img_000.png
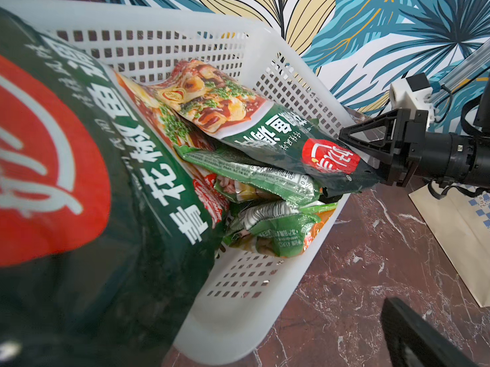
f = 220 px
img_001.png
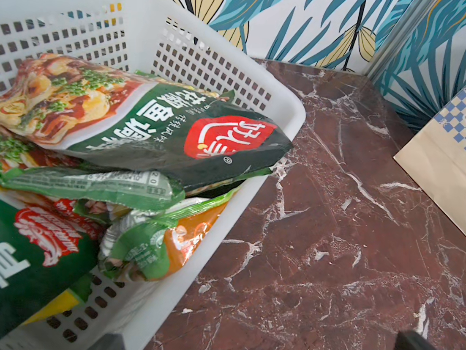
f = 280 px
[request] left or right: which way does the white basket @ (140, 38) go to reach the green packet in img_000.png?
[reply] right
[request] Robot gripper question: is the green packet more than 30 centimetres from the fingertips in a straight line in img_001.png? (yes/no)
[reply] no
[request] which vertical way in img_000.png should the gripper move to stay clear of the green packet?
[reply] down
